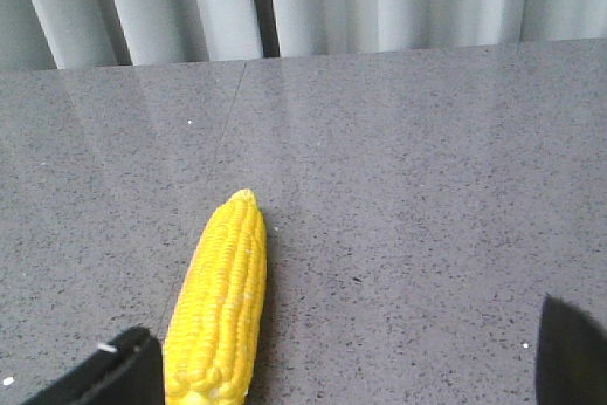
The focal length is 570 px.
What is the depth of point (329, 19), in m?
0.66
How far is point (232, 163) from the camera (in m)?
0.50
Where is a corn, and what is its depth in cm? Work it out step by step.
Pixel: (219, 308)
Edge pixels: (177, 301), (261, 317)
Apparent span = sqrt((261 - 177)^2 + (317 - 301)^2) = 86 px
True span ≈ 4.6 cm
Distance from the camera = focal length * true span / apparent span = 570 * 4.6 / 86 = 30.5 cm
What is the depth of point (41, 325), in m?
0.37
